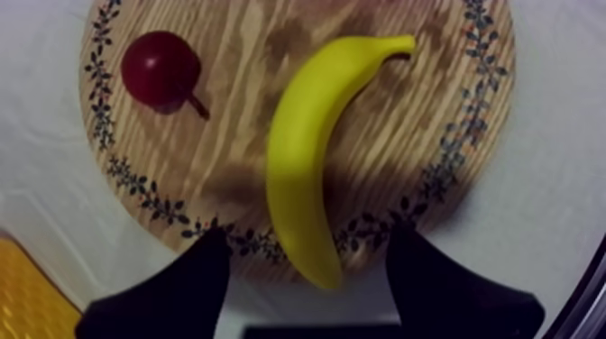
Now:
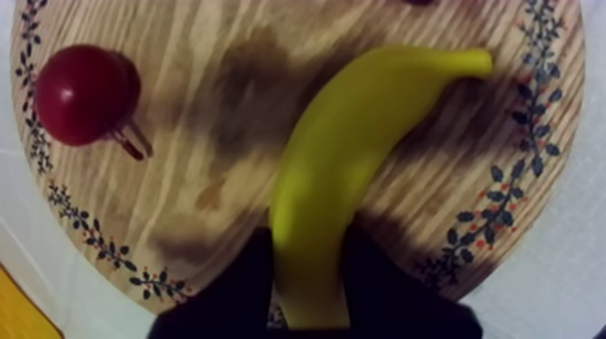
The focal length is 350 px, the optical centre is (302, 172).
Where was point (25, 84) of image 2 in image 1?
[94, 77]
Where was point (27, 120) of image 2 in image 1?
[93, 106]
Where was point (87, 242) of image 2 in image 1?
[142, 205]
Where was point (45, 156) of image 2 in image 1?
[108, 134]
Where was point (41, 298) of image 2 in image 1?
[78, 292]
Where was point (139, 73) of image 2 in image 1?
[200, 59]
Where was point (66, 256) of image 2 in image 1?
[114, 234]
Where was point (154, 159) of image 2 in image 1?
[210, 121]
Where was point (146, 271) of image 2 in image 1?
[198, 221]
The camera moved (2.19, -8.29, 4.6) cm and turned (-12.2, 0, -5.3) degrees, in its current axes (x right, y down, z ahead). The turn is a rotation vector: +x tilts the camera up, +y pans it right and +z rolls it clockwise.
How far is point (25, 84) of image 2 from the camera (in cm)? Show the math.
In image 1: (94, 77)
Lens distortion: too large to triangulate
Estimated depth: about 16.9 cm
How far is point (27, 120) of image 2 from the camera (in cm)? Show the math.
In image 1: (93, 106)
Lens distortion: too large to triangulate
Estimated depth: about 17.5 cm
